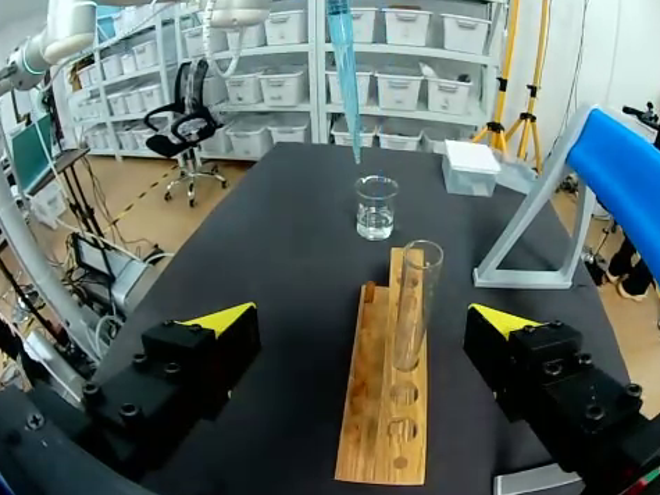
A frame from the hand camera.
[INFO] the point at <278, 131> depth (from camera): 202 cm
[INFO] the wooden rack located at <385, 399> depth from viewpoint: 20 cm
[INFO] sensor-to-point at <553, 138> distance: 183 cm
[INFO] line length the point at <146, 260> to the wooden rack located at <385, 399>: 170 cm
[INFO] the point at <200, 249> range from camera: 46 cm
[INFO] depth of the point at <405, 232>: 47 cm
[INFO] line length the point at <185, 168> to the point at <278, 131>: 94 cm
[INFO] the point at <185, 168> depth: 228 cm
